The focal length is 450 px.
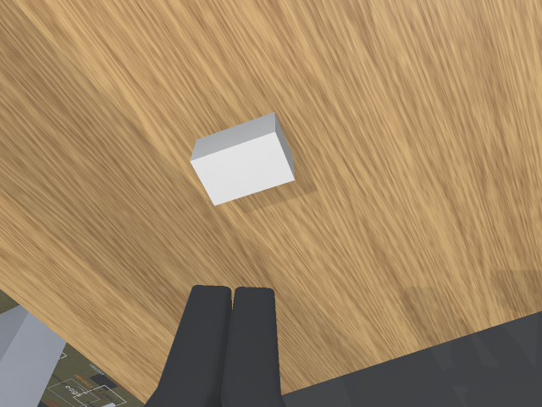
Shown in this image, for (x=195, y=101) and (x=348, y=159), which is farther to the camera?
(x=348, y=159)

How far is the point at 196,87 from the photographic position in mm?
263

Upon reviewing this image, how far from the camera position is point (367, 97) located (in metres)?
0.266

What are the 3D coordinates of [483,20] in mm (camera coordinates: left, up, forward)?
(-114, 98, 242)

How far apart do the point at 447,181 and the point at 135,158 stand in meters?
0.206

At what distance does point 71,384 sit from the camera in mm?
1681

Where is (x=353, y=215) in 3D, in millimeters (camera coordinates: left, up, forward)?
(-58, -9, 315)

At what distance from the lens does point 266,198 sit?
0.307 meters

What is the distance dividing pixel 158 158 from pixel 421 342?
27.4 cm

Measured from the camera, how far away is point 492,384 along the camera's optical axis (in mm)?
604

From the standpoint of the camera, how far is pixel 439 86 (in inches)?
10.33

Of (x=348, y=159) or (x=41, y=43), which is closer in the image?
(x=41, y=43)

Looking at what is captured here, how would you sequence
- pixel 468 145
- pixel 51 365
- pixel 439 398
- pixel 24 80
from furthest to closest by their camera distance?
pixel 51 365, pixel 439 398, pixel 468 145, pixel 24 80

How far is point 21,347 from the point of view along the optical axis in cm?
128.7

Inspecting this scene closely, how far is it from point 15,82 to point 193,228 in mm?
142

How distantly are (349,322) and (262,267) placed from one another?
95 mm

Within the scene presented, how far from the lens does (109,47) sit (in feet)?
0.821
